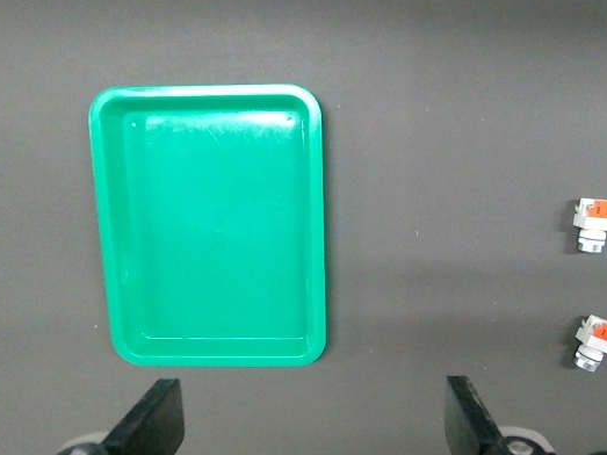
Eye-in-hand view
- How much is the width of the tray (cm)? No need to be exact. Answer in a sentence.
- For the tray, the width is 27 cm.
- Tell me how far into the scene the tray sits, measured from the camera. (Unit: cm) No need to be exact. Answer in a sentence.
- Looking through the camera, the tray is about 55 cm away.
